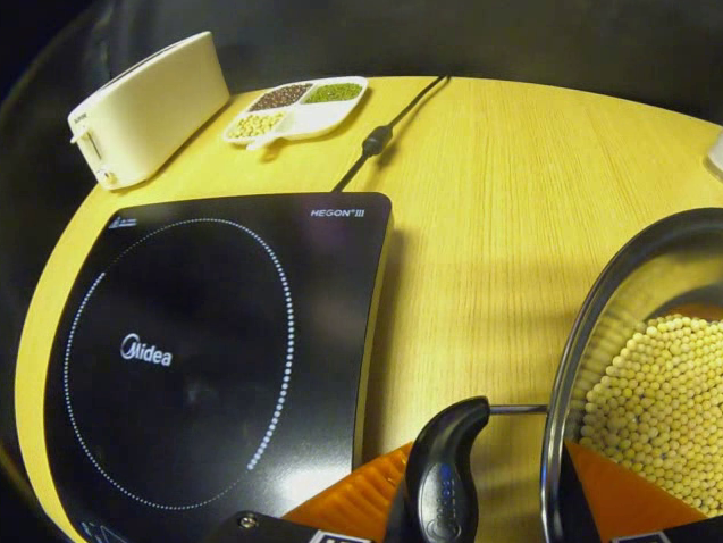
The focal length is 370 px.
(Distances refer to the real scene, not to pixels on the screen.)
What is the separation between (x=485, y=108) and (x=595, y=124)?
127 mm

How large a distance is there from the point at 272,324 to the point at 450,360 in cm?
10.2

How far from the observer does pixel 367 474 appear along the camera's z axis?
11.4 centimetres

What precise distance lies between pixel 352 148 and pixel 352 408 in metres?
0.27

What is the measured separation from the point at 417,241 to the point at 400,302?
0.182 ft

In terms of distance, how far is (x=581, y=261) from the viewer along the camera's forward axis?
0.712 feet

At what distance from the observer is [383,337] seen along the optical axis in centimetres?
21.6

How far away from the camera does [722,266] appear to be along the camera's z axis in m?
0.13

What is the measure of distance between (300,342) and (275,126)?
29.9cm

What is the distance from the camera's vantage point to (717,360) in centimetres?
13.4

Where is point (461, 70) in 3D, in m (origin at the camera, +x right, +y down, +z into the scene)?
(0.104, -0.307, 0.406)

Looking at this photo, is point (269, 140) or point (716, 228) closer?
point (716, 228)

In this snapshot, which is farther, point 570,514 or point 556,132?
point 556,132

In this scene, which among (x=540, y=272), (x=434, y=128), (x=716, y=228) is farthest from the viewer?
(x=434, y=128)

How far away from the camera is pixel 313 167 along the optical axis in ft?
1.08

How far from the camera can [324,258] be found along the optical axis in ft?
0.65

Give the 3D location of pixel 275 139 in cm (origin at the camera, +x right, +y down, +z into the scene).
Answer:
(-10.1, -15.3, 35.3)

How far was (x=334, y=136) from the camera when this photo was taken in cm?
35.5

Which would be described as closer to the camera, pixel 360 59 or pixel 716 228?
pixel 716 228

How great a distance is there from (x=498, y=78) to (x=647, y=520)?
51.9 cm

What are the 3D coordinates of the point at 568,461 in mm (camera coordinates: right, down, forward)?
(69, 80, 99)

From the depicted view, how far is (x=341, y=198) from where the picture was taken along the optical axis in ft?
0.74

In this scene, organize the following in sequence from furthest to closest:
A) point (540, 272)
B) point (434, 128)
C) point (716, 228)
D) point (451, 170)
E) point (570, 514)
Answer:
point (434, 128) > point (451, 170) > point (540, 272) > point (716, 228) > point (570, 514)
